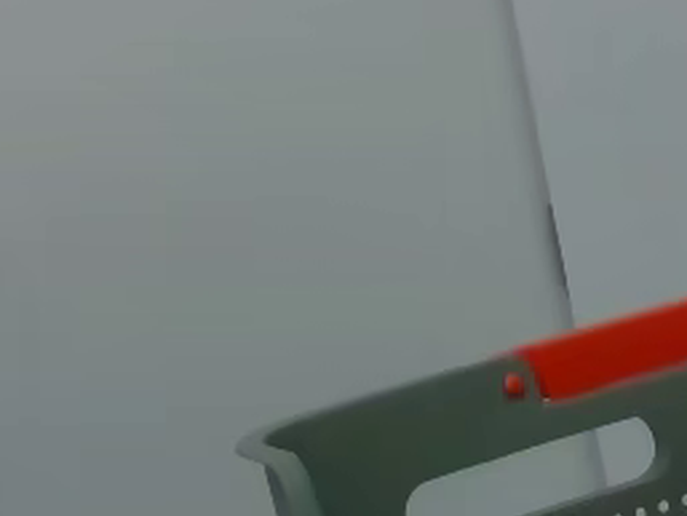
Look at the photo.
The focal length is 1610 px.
Query: how far away is the spot at (421,282) from the camera in this shot
(in cm) Roughly is fine. Just the number.
Result: 85
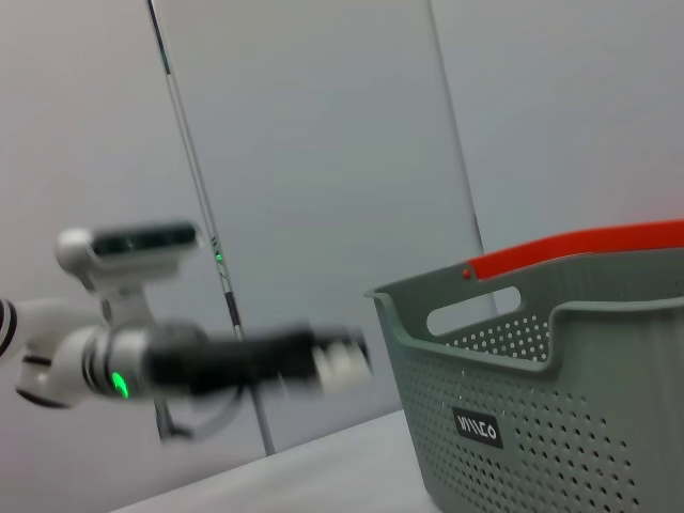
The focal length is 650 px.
Query: how far away is the storage bin @ (556,418) from the camera in this shot
(in cm) Roughly is fine. Just the number.
Result: 37
